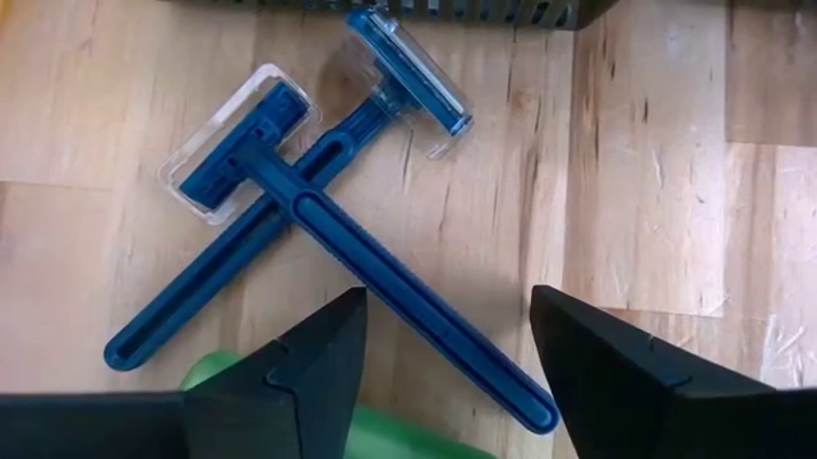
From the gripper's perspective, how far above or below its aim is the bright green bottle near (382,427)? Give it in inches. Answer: Down: 0.9 inches.
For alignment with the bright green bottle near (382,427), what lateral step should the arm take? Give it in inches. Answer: Left: 0.7 inches.
